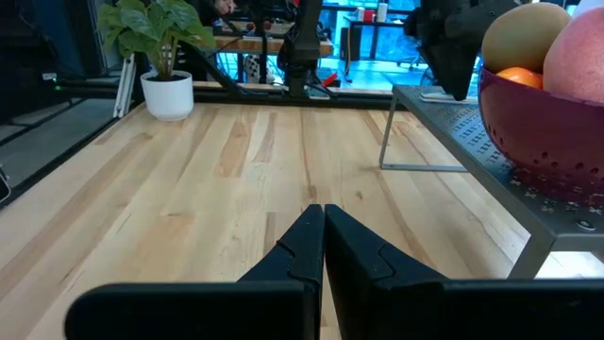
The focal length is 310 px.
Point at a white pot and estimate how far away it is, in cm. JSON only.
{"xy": [168, 94], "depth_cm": 58.9}
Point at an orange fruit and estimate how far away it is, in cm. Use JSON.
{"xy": [519, 75], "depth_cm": 18.9}
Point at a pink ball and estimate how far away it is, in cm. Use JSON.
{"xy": [573, 66], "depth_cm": 15.5}
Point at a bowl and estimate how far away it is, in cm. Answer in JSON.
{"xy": [544, 126], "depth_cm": 16.9}
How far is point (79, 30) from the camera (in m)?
3.300
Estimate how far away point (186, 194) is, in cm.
41.5
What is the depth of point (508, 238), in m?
0.371
